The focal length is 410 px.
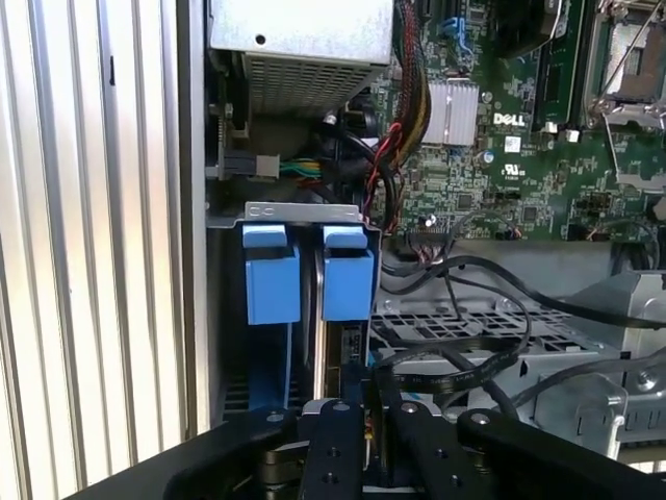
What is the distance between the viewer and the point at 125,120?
0.28 metres

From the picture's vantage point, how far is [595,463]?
0.08 metres

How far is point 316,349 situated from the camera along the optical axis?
0.587ft

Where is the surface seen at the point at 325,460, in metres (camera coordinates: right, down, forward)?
(-0.001, 0.041, 0.081)

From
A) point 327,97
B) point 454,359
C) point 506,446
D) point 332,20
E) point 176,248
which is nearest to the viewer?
point 506,446

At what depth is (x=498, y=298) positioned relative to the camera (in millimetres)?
351

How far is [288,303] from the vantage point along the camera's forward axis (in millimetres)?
165

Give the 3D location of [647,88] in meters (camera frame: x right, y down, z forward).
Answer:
(0.251, -0.133, 0.325)

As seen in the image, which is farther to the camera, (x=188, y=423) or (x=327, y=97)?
(x=327, y=97)

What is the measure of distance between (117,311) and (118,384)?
0.06m

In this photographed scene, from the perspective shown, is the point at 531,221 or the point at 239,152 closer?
the point at 239,152

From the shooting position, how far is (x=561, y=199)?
334mm

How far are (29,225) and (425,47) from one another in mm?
300

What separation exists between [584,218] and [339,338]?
272 millimetres

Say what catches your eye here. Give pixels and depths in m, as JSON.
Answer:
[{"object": "disk", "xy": [347, 279], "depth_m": 0.167}]

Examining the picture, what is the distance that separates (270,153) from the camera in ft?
0.92

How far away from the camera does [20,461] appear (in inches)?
12.01

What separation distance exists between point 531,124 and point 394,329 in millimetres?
190
